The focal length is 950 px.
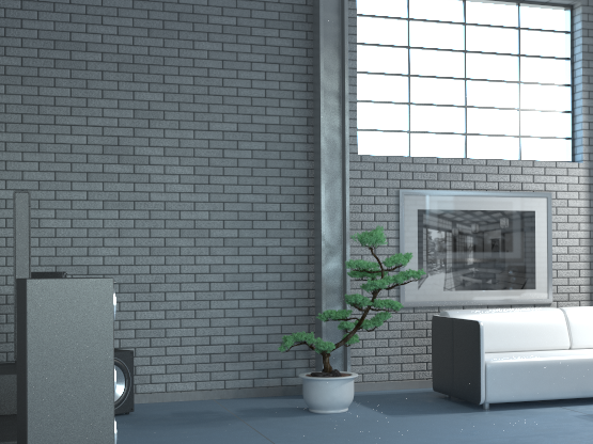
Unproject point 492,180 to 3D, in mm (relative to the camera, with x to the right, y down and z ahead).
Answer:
(1741, -367, 8368)

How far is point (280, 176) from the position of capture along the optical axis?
309 inches

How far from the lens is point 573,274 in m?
8.55

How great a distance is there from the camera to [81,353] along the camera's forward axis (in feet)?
8.86

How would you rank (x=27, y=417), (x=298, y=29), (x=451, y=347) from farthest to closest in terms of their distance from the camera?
1. (x=298, y=29)
2. (x=451, y=347)
3. (x=27, y=417)

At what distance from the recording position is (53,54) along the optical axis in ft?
24.4

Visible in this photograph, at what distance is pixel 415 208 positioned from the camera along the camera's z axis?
26.7 feet

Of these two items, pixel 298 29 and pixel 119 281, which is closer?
pixel 119 281

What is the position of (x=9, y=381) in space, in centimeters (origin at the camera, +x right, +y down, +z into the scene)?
(-112, 63, 377)

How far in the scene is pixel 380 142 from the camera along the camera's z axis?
8.31 meters

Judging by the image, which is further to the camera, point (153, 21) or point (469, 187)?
point (469, 187)

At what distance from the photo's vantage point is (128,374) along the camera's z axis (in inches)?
271

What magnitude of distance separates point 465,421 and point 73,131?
3677mm

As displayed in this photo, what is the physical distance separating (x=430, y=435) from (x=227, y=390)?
2.29m

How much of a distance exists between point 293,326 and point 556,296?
2.49 m

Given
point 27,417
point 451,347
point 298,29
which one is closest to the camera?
point 27,417

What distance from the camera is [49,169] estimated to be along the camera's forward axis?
7372 millimetres

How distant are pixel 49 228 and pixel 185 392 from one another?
165 cm

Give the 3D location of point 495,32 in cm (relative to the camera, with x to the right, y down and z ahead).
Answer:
(182, -174, 866)

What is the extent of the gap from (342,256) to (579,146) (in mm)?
2633

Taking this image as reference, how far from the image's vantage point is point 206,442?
5765mm

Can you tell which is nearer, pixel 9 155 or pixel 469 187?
pixel 9 155

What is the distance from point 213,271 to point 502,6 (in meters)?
3.65
